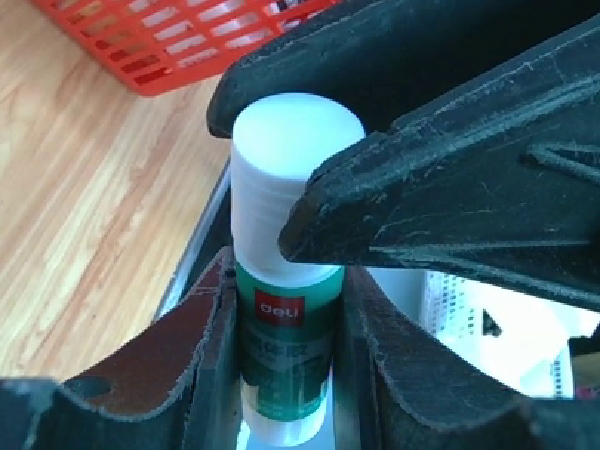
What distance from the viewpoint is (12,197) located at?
432mm

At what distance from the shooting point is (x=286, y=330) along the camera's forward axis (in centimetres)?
11.5

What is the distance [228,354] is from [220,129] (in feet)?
0.117

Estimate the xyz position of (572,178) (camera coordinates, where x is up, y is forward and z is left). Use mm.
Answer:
(7, 101, -43)

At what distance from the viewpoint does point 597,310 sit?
11.9 cm

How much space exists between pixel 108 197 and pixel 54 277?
0.083m

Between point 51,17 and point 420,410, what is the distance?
503mm

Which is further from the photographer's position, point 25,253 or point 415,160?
point 25,253

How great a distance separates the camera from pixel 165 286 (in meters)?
0.525

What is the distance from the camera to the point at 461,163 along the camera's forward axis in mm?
87

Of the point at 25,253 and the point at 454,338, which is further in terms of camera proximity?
the point at 454,338

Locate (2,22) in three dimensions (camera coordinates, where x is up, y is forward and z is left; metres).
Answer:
(0.149, 0.458, 0.219)

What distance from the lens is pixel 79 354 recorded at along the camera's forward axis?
444 mm

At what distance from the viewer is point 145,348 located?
8.8cm

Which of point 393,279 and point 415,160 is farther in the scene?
point 393,279

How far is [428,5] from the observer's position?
0.099 m

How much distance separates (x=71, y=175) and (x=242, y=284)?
401 mm

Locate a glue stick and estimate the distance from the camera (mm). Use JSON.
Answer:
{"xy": [286, 341], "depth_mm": 117}
